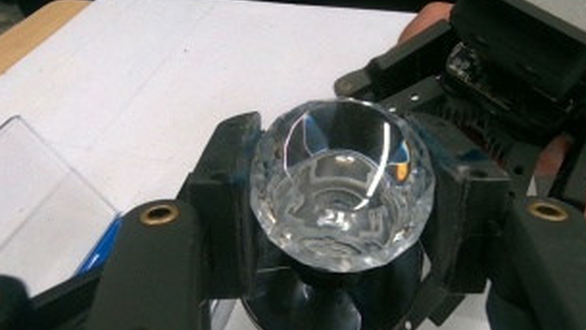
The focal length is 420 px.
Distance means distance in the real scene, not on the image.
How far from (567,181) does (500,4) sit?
0.205 feet

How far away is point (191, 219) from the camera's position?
0.07 m

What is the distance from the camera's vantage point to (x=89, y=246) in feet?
0.91

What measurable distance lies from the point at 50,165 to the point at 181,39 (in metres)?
0.26

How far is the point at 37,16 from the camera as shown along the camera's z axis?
1.791ft

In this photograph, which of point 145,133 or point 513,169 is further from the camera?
point 145,133

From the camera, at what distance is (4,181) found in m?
0.23

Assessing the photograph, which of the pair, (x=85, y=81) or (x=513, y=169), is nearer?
(x=513, y=169)

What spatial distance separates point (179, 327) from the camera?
0.05 metres

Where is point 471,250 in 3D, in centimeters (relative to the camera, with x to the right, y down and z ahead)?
(3.5, 1.7, 8.0)

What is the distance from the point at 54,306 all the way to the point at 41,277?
232 mm

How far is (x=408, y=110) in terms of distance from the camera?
0.16 meters

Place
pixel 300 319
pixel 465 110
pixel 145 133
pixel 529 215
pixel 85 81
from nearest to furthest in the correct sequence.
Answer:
pixel 529 215 → pixel 300 319 → pixel 465 110 → pixel 145 133 → pixel 85 81

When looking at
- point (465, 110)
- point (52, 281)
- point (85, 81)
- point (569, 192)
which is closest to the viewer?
point (569, 192)

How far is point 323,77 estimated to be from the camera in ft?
1.31

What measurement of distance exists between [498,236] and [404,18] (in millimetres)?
443

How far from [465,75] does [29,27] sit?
547 mm

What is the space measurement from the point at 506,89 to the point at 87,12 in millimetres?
516

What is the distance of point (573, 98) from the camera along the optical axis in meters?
0.14

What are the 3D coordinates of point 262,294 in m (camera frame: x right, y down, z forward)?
(-0.007, 0.032, 0.101)

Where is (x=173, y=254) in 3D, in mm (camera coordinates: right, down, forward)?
(-19, 14, 67)

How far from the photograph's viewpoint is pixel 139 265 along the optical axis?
64 millimetres

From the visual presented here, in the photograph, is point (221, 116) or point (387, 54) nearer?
point (387, 54)
